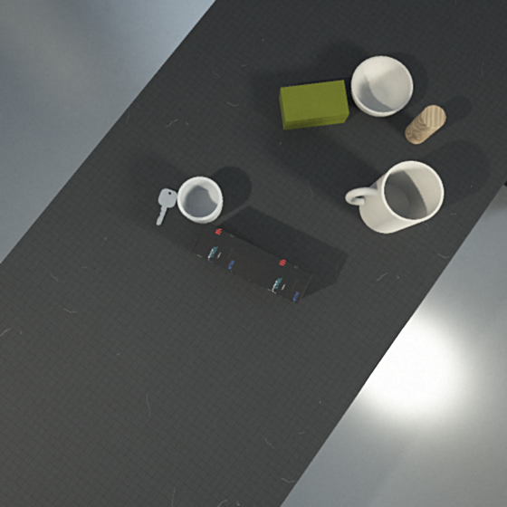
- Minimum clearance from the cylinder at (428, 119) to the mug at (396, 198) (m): 0.070 meters
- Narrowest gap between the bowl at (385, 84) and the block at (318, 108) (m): 0.009 meters
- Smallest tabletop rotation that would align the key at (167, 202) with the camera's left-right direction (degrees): 70 degrees
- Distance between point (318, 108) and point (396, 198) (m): 0.174 meters
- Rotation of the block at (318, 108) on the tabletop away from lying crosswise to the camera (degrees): 7 degrees
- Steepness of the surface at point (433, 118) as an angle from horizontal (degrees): 0 degrees
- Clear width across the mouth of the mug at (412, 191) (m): 0.071 meters
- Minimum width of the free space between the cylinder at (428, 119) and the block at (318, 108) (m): 0.092 meters
